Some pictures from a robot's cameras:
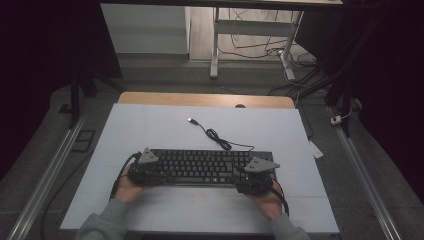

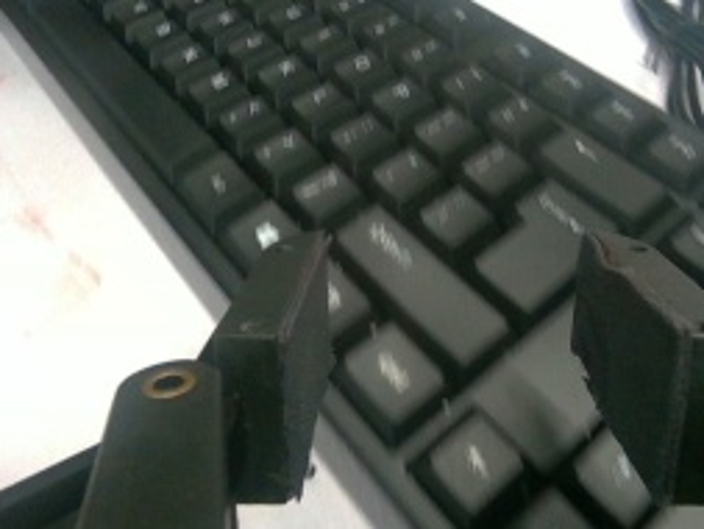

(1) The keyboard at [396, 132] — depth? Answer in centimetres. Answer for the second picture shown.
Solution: Measured from the camera, the keyboard at [396, 132] is 16.9 centimetres away.
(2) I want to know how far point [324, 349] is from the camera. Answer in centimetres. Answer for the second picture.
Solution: The z-distance from the camera to point [324, 349] is 9.2 centimetres.
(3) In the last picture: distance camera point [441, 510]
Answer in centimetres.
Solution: The z-distance from the camera to point [441, 510] is 11.4 centimetres.
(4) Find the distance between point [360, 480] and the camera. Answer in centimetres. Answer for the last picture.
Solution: The camera sees point [360, 480] at a depth of 13.0 centimetres.
